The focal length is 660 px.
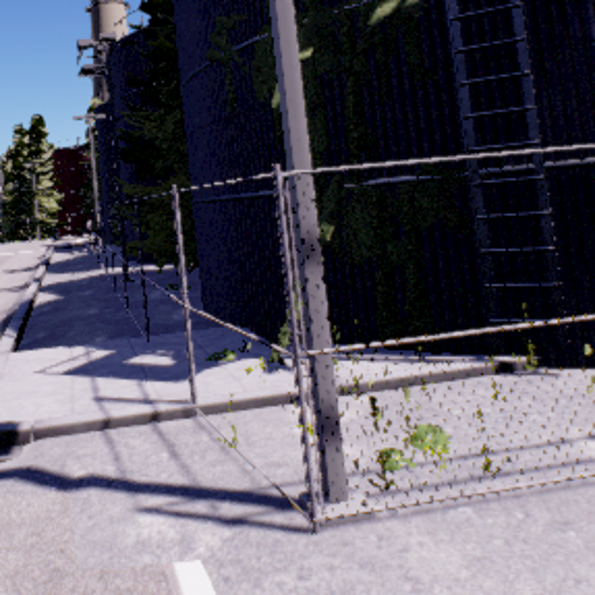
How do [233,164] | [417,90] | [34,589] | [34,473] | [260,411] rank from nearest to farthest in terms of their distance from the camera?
[34,589] < [34,473] < [260,411] < [417,90] < [233,164]

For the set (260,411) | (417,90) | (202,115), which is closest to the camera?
(260,411)

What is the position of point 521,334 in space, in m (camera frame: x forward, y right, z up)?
(11.19, 3.20, -0.40)

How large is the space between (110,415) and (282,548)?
3821mm

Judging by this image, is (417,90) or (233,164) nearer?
(417,90)

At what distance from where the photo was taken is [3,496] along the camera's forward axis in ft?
24.4

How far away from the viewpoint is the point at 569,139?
10.5 metres

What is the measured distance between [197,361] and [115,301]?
1024 cm

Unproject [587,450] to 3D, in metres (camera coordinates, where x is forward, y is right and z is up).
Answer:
(8.04, 2.82, -1.42)

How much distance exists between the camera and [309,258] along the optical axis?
636 cm

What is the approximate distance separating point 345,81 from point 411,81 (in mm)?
1194

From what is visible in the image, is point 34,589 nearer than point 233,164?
Yes

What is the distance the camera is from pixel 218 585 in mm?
5799

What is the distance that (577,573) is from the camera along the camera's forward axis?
5805mm

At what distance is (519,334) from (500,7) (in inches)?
193

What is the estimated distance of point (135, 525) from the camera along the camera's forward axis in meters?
6.59

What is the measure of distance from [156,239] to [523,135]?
1718cm

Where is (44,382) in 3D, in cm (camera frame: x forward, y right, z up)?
(1105, -426, -141)

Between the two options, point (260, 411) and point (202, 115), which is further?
point (202, 115)

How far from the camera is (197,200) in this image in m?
16.5

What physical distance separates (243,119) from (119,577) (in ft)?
31.7

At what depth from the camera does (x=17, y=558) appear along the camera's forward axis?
244 inches

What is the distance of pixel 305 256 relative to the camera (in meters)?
6.35
